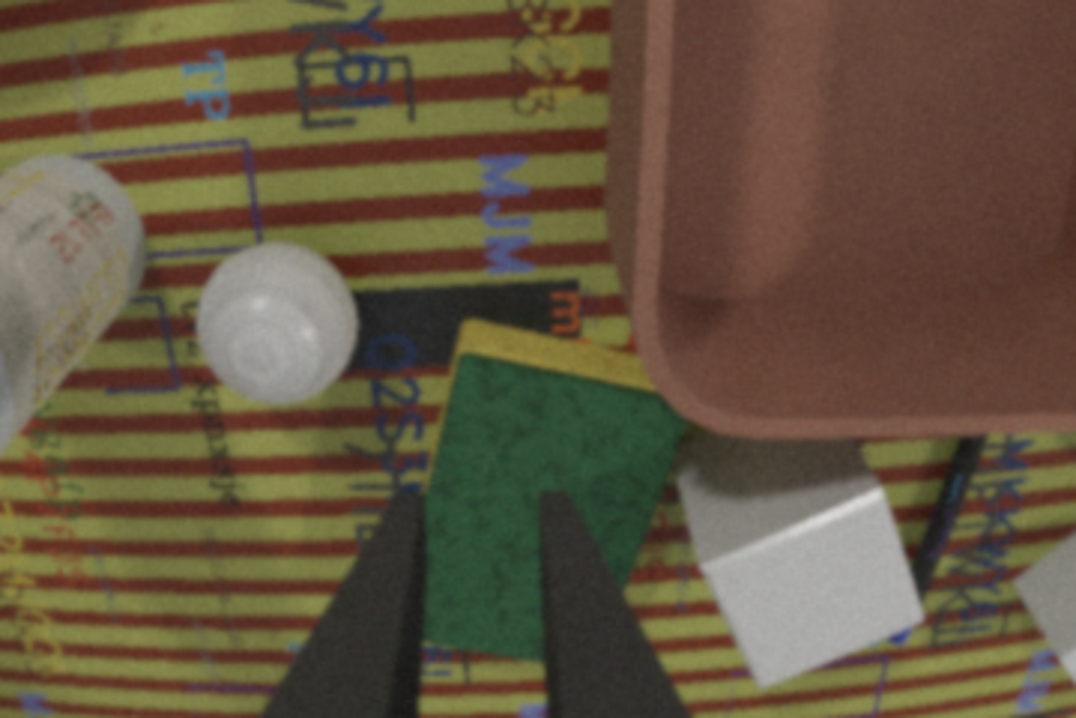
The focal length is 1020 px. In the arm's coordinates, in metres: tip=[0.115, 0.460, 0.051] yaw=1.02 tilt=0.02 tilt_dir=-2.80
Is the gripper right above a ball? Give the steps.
Ball: at (276, 324)
Spot straight below the gripper: (498, 213)
Gap right in the image ≈ -0.054 m
Gap up in the image ≈ -0.015 m
Image right, in the arm's axes = (cos(yaw), sin(yaw)) = (cos(1.02), sin(1.02)) = (0.523, 0.852)
Image up, in the arm's axes = (-sin(yaw), cos(yaw)) = (-0.852, 0.523)
Move = gap right * image right + gap up * image up = -0.054 * (0.523, 0.852) + (-0.015) * (-0.852, 0.523) = (-0.015, -0.054) m
Target = tip + move = (0.115, 0.460) + (-0.015, -0.054) = (0.100, 0.406) m
Distance to move = sqrt((-0.015)^2 + (-0.054)^2) = 0.056 m
Lined up (within 0.02 m)? 0.056 >= 0.02, so no
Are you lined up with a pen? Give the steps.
Pen: at (942, 519)
Spot straight below the gripper: (498, 213)
Gap right in the image ≈ 0.143 m
Gap up in the image ≈ -0.099 m
Image right, in the arm's axes = (cos(yaw), sin(yaw)) = (cos(1.02), sin(1.02)) = (0.523, 0.852)
Image up, in the arm's axes = (-sin(yaw), cos(yaw)) = (-0.852, 0.523)
Move = gap right * image right + gap up * image up = 0.143 * (0.523, 0.852) + (-0.099) * (-0.852, 0.523) = (0.159, 0.070) m
Target = tip + move = (0.115, 0.460) + (0.159, 0.070) = (0.274, 0.530) m
Distance to move = sqrt(0.159^2 + 0.070^2) = 0.174 m
Lined up (within 0.02 m)? 0.174 >= 0.02, so no
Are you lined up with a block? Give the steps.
Block: at (793, 548)
Spot straight below the gripper: (498, 213)
Gap right in the image ≈ 0.074 m
Gap up in the image ≈ -0.067 m
Image right, in the arm's axes = (cos(yaw), sin(yaw)) = (cos(1.02), sin(1.02)) = (0.523, 0.852)
Image up, in the arm's axes = (-sin(yaw), cos(yaw)) = (-0.852, 0.523)
Move = gap right * image right + gap up * image up = 0.074 * (0.523, 0.852) + (-0.067) * (-0.852, 0.523) = (0.096, 0.028) m
Target = tip + move = (0.115, 0.460) + (0.096, 0.028) = (0.211, 0.488) m
Distance to move = sqrt(0.096^2 + 0.028^2) = 0.100 m
Lined up (within 0.02 m)? 0.100 >= 0.02, so no
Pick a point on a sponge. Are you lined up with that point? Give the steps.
Sponge: at (521, 447)
Spot straight below the gripper: (498, 213)
Gap right in the image ≈ 0.005 m
Gap up in the image ≈ -0.057 m
Image right, in the arm's axes = (cos(yaw), sin(yaw)) = (cos(1.02), sin(1.02)) = (0.523, 0.852)
Image up, in the arm's axes = (-sin(yaw), cos(yaw)) = (-0.852, 0.523)
Move = gap right * image right + gap up * image up = 0.005 * (0.523, 0.852) + (-0.057) * (-0.852, 0.523) = (0.051, -0.026) m
Target = tip + move = (0.115, 0.460) + (0.051, -0.026) = (0.166, 0.434) m
Distance to move = sqrt(0.051^2 + (-0.026)^2) = 0.057 m
Lined up (within 0.02 m)? 0.057 >= 0.02, so no
